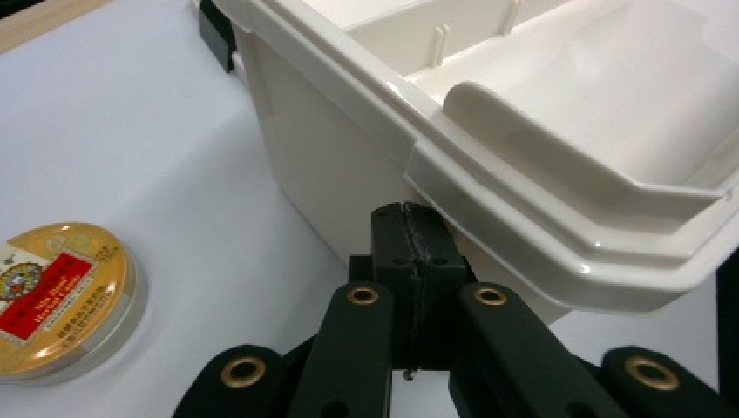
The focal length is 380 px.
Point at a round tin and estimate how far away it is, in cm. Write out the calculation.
Position in the image: (72, 284)
Opposite edges: (73, 223), (73, 377)
Size in the image = 377 - 223 = 154 px
True size ≈ 6.9 cm
Distance = focal length * true size / size in the image = 380 * 6.9 / 154 = 17.0 cm
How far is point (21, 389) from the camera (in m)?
0.16
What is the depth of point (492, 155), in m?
0.08
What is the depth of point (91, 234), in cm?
17.8
